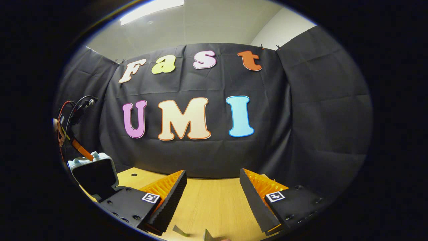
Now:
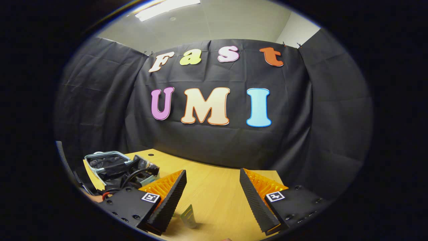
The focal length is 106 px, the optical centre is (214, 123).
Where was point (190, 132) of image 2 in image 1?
[170, 149]
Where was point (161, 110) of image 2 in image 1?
[135, 127]
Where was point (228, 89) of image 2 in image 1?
[206, 99]
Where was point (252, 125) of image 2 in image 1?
[235, 135]
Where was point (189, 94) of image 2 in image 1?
[164, 107]
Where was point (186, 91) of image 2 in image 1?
[160, 104]
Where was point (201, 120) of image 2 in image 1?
[180, 136]
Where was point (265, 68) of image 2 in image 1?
[243, 74]
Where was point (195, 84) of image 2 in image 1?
[169, 95]
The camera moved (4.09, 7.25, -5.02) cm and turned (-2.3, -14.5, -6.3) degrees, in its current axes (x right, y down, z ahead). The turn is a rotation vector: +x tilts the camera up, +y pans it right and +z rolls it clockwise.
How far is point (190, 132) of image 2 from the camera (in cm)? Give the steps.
Match in image 1: (170, 149)
Lens distortion: too large to triangulate
Depth ≈ 78.3 cm
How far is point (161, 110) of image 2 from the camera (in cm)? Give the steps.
Match in image 1: (135, 127)
Lens distortion: too large to triangulate
Depth ≈ 83.4 cm
